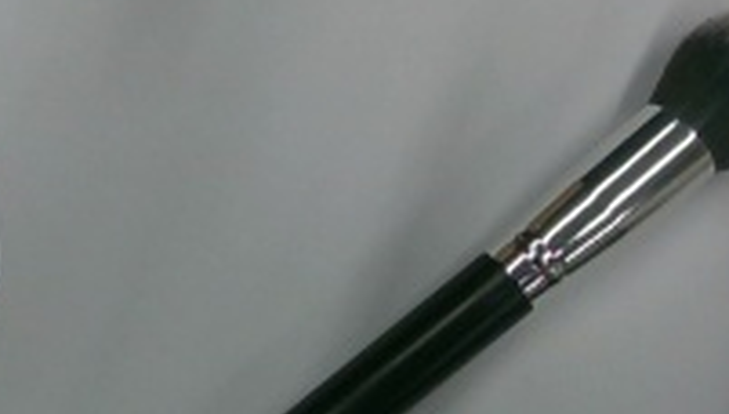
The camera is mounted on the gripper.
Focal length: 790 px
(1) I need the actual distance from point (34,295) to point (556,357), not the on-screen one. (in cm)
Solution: 12.9 cm.
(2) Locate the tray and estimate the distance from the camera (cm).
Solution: Tray not found.
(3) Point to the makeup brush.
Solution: (534,256)
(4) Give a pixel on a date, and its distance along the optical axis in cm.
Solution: Not in this picture.
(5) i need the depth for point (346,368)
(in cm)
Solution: 18.1 cm.
